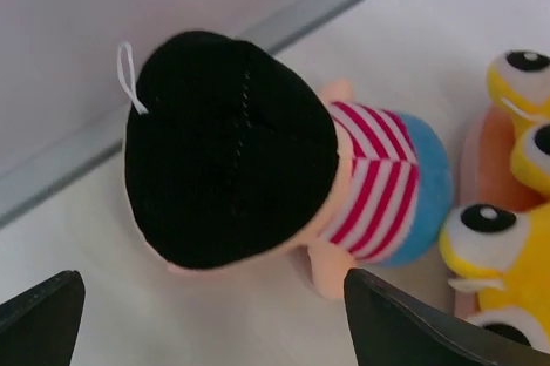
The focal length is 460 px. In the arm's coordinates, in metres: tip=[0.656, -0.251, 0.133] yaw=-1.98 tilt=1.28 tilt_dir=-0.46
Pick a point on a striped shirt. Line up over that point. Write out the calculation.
Striped shirt: at (371, 225)
Where the gripper would land: (183, 331)
Gap right in the picture ≈ 0.083 m
Gap up in the picture ≈ 0.043 m
Picture right, in the arm's axes = (cos(yaw), sin(yaw)) = (cos(-1.98), sin(-1.98)) = (-0.398, -0.917)
Picture up, in the arm's axes = (-sin(yaw), cos(yaw)) = (0.917, -0.398)
Move = gap right · picture right + gap up · picture up = 0.083 · (-0.398, -0.917) + 0.043 · (0.917, -0.398) = (0.006, -0.093) m
Target = tip + move = (0.656, -0.251) + (0.006, -0.093) = (0.662, -0.344) m
Distance to move = √(0.006² + (-0.093)²) = 0.093 m
Lined up before moving (within 0.02 m)? 0.093 ≥ 0.02, so no
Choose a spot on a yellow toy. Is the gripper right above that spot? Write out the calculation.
Yellow toy: at (532, 85)
Where the gripper would land: (183, 331)
Gap right in the picture ≈ 0.178 m
Gap up in the picture ≈ 0.125 m
Picture right, in the arm's axes = (cos(yaw), sin(yaw)) = (cos(-1.98), sin(-1.98)) = (-0.398, -0.917)
Picture up, in the arm's axes = (-sin(yaw), cos(yaw)) = (0.917, -0.398)
Move = gap right · picture right + gap up · picture up = 0.178 · (-0.398, -0.917) + 0.125 · (0.917, -0.398) = (0.044, -0.213) m
Target = tip + move = (0.656, -0.251) + (0.044, -0.213) = (0.700, -0.464) m
Distance to move = √(0.044² + (-0.213)²) = 0.217 m
Lined up (within 0.02 m)? 0.217 ≥ 0.02, so no
